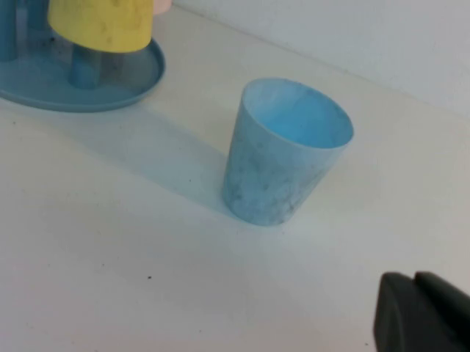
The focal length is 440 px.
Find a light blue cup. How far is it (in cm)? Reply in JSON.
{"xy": [283, 150], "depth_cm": 27.5}
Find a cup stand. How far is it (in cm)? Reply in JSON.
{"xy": [81, 88], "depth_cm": 38.3}
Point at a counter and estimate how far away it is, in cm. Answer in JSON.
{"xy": [110, 242], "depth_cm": 28.2}
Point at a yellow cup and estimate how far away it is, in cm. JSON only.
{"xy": [102, 26], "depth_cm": 31.4}
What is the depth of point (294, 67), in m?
0.541
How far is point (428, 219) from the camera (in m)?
0.400
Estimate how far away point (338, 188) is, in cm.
39.5
